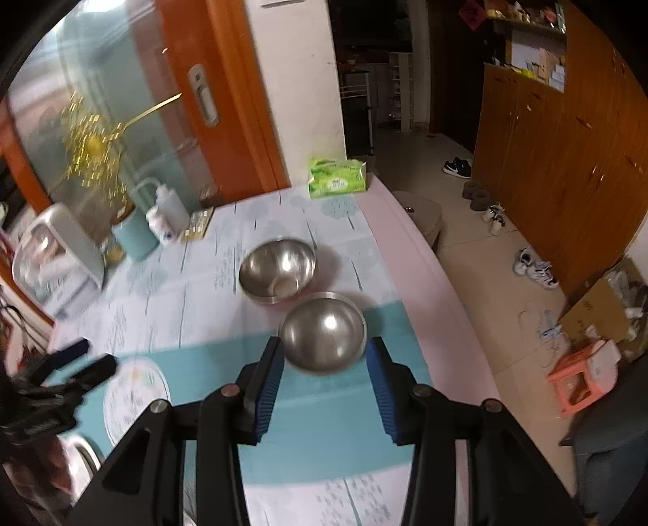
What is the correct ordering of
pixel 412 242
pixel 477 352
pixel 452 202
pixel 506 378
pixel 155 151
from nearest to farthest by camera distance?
pixel 477 352 < pixel 412 242 < pixel 155 151 < pixel 506 378 < pixel 452 202

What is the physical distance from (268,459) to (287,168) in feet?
1.995

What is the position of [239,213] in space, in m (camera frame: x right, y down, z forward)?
(-0.210, -0.161, 0.570)

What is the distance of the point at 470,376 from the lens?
0.909ft

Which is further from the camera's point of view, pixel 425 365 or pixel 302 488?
pixel 425 365

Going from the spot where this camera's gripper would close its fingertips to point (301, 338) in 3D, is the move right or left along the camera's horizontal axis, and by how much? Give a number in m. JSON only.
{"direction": "left", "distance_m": 0.031}

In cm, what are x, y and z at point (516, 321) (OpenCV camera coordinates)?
(100.7, 22.7, 100.3)

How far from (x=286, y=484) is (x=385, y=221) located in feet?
1.579

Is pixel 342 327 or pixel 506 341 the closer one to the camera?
pixel 342 327

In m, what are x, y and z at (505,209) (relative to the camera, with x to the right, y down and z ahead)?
(1.312, -0.501, 1.399)

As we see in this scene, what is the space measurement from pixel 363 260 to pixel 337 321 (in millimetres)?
150

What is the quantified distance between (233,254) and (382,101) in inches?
111.90

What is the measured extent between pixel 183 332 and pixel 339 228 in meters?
0.357

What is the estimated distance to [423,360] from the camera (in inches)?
12.06

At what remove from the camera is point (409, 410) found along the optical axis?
7.1 cm

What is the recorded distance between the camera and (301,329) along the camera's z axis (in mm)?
318

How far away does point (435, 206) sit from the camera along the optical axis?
100.3 centimetres

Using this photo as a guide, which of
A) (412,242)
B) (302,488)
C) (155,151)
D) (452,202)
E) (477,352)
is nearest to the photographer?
(302,488)

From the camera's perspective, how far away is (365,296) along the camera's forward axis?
38.1 centimetres

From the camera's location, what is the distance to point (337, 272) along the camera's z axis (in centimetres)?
41.7

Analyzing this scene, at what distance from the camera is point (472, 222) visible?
1457 millimetres

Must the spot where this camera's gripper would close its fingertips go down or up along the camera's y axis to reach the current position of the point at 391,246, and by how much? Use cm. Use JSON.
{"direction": "up", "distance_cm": 9.5}

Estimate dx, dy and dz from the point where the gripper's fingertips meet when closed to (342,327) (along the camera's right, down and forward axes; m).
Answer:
(0.021, 0.026, 0.178)

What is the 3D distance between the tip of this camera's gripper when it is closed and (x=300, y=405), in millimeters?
213

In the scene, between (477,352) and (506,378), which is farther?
(506,378)

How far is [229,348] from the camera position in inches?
14.04

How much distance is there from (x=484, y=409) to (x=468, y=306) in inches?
49.32
